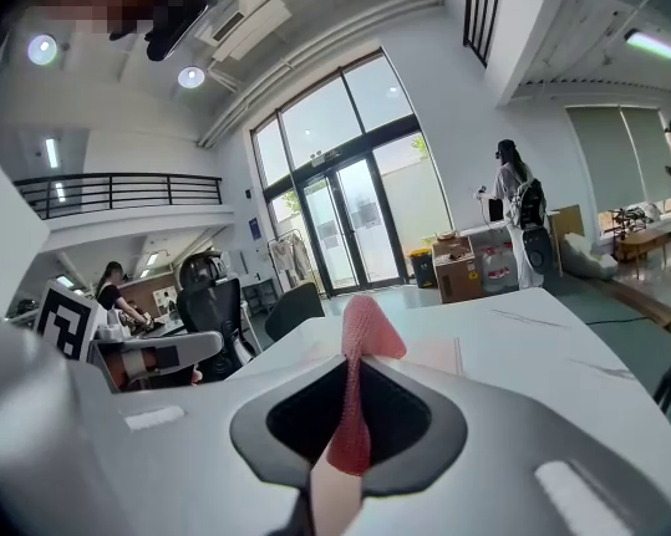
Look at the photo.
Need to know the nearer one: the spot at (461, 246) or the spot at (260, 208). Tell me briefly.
I'd say the spot at (461, 246).

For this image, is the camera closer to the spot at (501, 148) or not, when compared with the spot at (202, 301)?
No

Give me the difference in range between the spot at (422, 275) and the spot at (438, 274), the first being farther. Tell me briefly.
It's 0.7 metres farther away.

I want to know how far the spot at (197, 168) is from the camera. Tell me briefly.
It's roughly 3.8 metres from the lens.

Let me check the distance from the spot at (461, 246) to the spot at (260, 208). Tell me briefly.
Somewhere around 3.8 metres.

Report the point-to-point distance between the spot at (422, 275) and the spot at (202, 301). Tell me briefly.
Looks like 2.5 metres.

